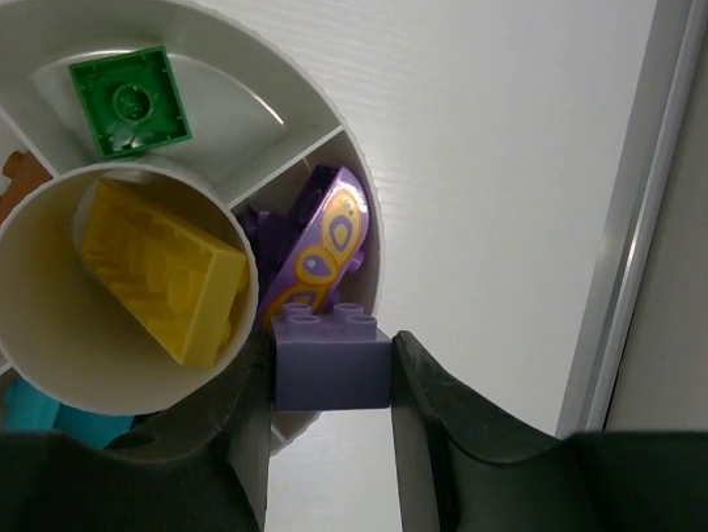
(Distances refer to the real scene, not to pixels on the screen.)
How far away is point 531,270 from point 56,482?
0.960 feet

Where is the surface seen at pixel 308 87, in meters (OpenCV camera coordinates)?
(-0.013, -0.052, 0.150)

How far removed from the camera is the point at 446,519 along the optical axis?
0.233ft

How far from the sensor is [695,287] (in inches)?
13.98

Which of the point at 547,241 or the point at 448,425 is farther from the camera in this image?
the point at 547,241

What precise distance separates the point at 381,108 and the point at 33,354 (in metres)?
0.19

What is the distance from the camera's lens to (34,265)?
135 millimetres

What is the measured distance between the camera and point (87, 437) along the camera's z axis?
6.32 inches

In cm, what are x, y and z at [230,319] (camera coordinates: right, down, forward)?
(-3.3, 1.4, 13.7)

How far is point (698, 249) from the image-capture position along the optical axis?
355 millimetres

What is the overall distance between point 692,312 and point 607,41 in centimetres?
19.4

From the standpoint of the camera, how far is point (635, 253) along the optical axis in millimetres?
342

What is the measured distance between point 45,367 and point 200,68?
0.373ft

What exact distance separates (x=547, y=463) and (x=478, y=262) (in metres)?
0.25

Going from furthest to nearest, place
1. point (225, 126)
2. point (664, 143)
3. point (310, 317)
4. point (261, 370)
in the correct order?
point (664, 143) → point (225, 126) → point (310, 317) → point (261, 370)

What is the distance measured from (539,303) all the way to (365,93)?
160 mm

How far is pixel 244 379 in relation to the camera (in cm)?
10.4

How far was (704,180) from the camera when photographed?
1.158 ft

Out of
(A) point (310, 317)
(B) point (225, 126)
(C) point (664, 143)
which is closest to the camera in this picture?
(A) point (310, 317)

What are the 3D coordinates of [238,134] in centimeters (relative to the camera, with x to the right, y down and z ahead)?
(-4.5, -5.1, 19.7)

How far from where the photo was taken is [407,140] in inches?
10.18

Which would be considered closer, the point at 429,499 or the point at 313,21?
the point at 429,499

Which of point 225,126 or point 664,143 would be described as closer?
point 225,126
